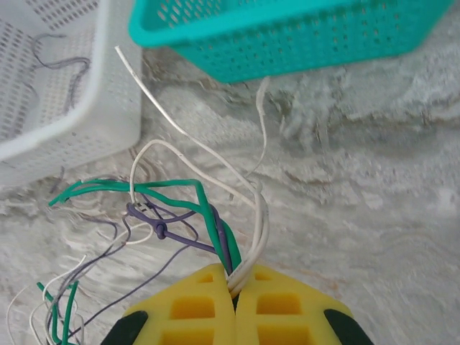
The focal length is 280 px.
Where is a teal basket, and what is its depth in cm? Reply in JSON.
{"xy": [238, 39], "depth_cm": 21.6}
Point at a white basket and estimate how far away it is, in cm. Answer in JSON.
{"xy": [44, 139], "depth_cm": 22.0}
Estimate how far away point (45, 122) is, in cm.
39.9
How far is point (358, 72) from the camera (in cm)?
25.4
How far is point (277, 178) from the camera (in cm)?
24.6
